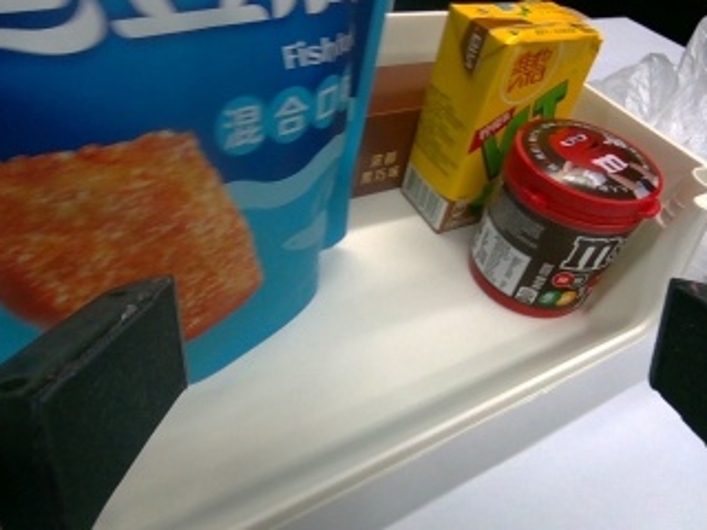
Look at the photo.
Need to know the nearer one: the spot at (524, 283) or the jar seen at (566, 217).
The jar seen at (566, 217).
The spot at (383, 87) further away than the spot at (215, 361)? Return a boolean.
True
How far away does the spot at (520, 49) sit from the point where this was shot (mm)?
196 millimetres.
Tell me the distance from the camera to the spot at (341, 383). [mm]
198 millimetres.
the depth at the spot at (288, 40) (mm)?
135 millimetres.
